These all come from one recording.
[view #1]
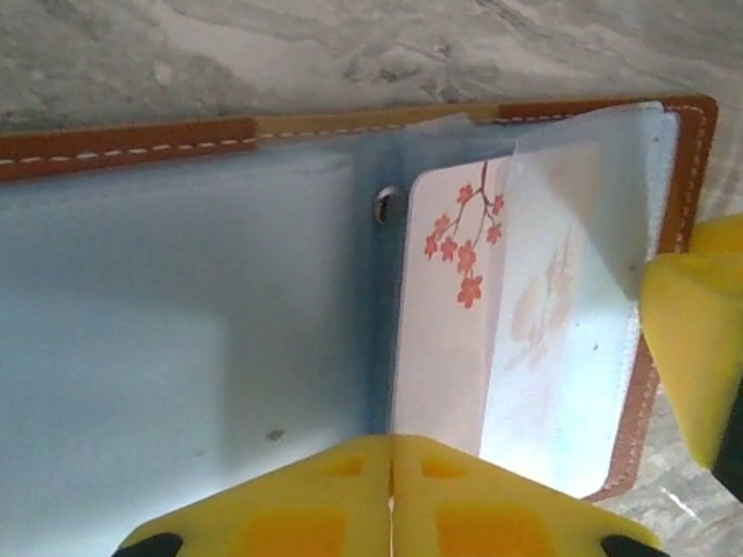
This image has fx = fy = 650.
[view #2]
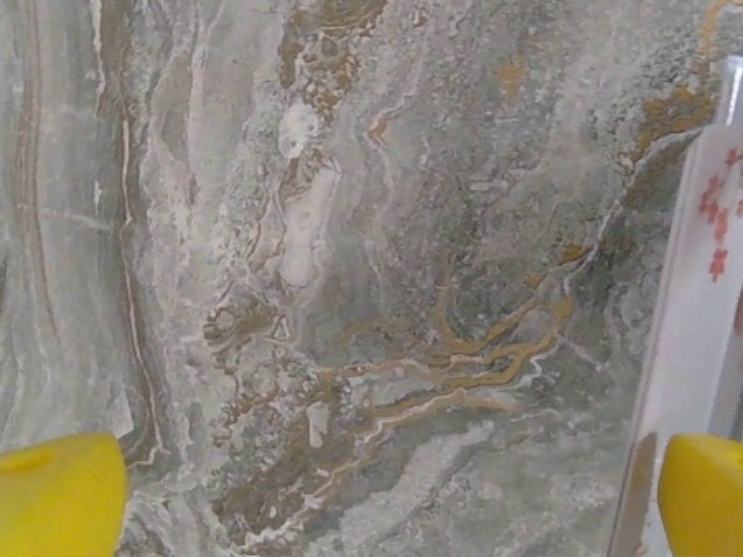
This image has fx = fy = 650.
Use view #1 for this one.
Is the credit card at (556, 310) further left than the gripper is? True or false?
False
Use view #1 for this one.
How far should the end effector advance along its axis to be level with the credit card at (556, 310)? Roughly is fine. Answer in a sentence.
Along the gripper's pointing direction, the credit card at (556, 310) lies ahead of the fingertips by 37 mm.
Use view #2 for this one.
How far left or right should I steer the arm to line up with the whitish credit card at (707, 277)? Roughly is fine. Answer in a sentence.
The lateral shift required before the jaws line up with the whitish credit card at (707, 277) is 45 mm to the right.
